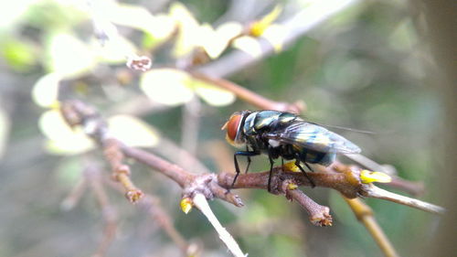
How much deeper does pixel (x=68, y=13) sit in the image than the fly at (x=284, y=140)? Roughly is fine. Don't use digits. Answer: One inch.
How far does the brown branch at (x=243, y=181) lie from the point of view of this shot? Roughly is fine. Don't use digits. Answer: Two inches.
Which has the lower depth value, the thin twig at (x=251, y=95) or pixel (x=362, y=183)? Answer: Pixel (x=362, y=183).
